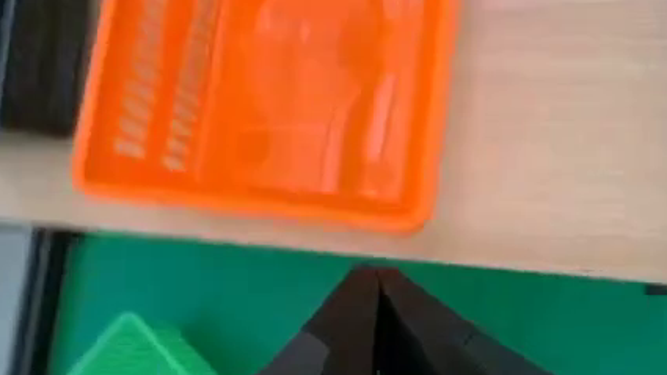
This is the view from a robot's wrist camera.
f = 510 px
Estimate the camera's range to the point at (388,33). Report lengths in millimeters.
205 millimeters.
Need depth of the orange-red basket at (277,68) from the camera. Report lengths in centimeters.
21.3 centimeters.
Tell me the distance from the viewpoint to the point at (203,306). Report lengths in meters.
0.360 meters.
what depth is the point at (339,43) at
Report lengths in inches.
8.2 inches.
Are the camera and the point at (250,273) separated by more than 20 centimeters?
Yes.
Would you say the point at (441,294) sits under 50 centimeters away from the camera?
Yes.
